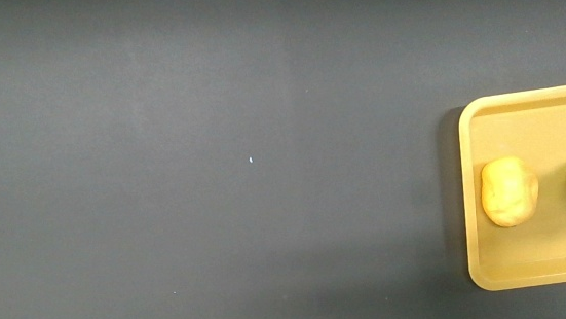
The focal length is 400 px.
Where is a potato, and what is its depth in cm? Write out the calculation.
Location: (510, 184)
Opposite edges: (510, 156), (510, 226)
Apparent size = 226 - 156 = 70 px
Real size ≈ 9.2 cm
Distance from the camera = focal length × real size / apparent size = 400 × 9.2 / 70 = 52.6 cm
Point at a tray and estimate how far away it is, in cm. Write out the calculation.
Location: (523, 122)
Opposite edges: (512, 94), (512, 287)
Apparent size = 287 - 94 = 193 px
Real size ≈ 26.1 cm
Distance from the camera = focal length × real size / apparent size = 400 × 26.1 / 193 = 54.1 cm
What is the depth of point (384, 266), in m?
0.572
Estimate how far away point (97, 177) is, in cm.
56.5
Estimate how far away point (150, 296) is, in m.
0.583
